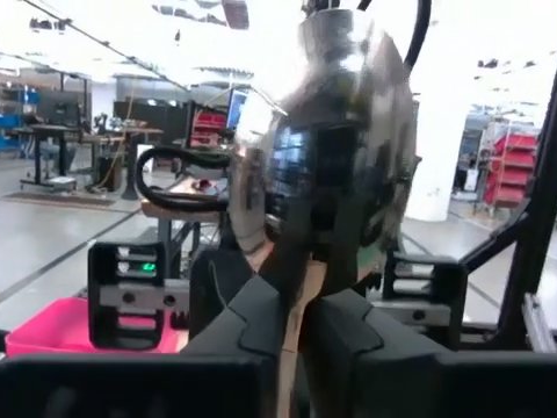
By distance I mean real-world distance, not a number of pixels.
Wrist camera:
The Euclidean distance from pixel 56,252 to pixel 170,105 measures 2558mm.
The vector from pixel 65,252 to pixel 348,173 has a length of 3753mm.
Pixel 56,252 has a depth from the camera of 3252mm.
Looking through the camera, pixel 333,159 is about 74mm away.
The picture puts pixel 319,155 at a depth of 74mm.
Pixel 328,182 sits 75mm from the camera.
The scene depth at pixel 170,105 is 4998mm.
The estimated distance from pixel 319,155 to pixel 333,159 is 3mm.
